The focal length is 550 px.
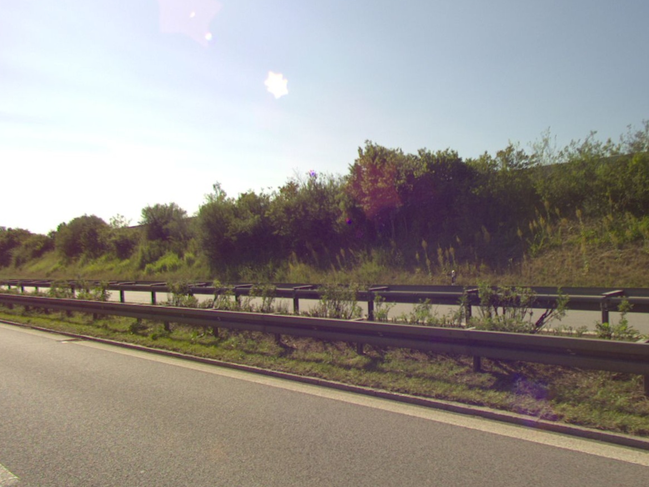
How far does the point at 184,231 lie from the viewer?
2279 inches

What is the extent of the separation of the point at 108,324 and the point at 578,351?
12317 millimetres

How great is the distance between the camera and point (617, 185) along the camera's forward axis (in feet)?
81.5

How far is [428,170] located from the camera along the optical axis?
102ft

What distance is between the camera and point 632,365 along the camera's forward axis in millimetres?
4883

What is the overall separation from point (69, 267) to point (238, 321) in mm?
76078

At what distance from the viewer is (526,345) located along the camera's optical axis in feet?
19.0

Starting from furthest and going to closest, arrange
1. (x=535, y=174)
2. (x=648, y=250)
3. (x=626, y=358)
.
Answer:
(x=535, y=174) > (x=648, y=250) > (x=626, y=358)

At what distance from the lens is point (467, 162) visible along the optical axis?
31.8 m

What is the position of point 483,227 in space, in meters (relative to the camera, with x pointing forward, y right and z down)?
(28.87, 8.47, -0.81)

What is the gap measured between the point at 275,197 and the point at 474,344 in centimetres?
3887

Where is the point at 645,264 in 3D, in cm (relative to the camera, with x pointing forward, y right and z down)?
(2065, 1265, 80)

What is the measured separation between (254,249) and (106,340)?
3006cm

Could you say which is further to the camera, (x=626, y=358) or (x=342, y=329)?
(x=342, y=329)

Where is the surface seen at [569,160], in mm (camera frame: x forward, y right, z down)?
(26634, 12192, -4052)

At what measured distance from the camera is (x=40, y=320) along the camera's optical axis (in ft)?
56.9

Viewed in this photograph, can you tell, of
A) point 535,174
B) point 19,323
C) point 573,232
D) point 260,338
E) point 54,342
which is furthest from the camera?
point 535,174

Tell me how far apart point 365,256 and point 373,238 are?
2.07m

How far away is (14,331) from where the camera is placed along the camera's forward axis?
16525 millimetres

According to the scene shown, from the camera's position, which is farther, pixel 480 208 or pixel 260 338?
pixel 480 208

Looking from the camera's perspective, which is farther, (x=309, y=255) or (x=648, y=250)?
(x=309, y=255)

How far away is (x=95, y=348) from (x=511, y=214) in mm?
22729

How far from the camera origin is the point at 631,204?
2395 centimetres
